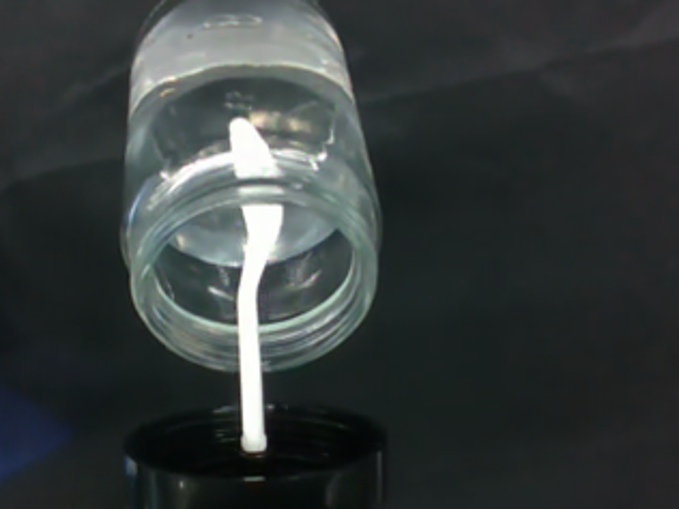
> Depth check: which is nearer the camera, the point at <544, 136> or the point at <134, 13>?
the point at <134, 13>
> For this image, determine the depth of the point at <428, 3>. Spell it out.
twenty-nine centimetres
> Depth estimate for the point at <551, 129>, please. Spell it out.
thirty-three centimetres
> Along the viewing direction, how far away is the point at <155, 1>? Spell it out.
twenty-eight centimetres
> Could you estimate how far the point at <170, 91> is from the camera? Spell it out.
twenty-five centimetres
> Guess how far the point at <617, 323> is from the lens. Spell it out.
forty centimetres
